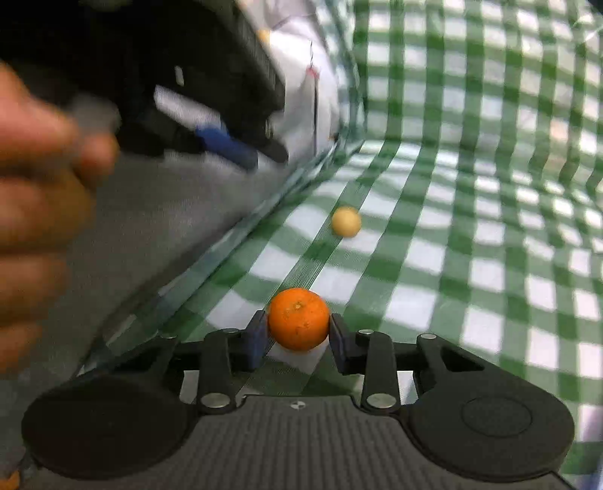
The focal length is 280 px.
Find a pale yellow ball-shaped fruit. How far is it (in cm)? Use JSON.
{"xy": [346, 222], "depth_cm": 25.3}
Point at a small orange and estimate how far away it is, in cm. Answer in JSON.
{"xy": [298, 318], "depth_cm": 12.7}
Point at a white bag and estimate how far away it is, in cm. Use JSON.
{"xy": [301, 75], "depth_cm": 28.8}
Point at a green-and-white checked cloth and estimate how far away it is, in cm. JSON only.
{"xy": [470, 233], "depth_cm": 24.5}
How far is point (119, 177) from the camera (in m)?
0.145
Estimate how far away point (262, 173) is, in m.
0.279
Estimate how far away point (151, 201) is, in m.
0.173
